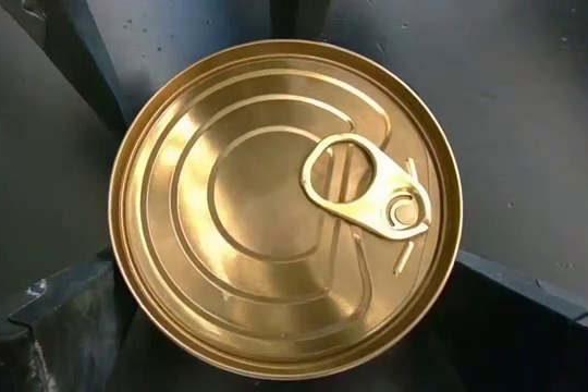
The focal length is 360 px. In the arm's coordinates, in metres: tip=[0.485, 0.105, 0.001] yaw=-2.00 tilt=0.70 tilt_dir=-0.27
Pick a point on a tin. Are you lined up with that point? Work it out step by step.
Tin: at (286, 195)
Spot straight below the gripper: (286, 255)
Gap right in the picture ≈ 0.001 m
Gap up in the picture ≈ 0.009 m
Picture right, in the arm's axes = (cos(yaw), sin(yaw)) = (cos(-2.00), sin(-2.00)) = (-0.416, -0.909)
Picture up, in the arm's axes = (-sin(yaw), cos(yaw)) = (0.909, -0.416)
Move = gap right · picture right + gap up · picture up = 0.001 · (-0.416, -0.909) + 0.009 · (0.909, -0.416) = (0.008, -0.005) m
New position = tip + move = (0.485, 0.105) + (0.008, -0.005) = (0.493, 0.100) m
Distance to move = √(0.008² + (-0.005)²) = 0.009 m
Lined up (within 0.02 m)? 0.009 < 0.02, so yes
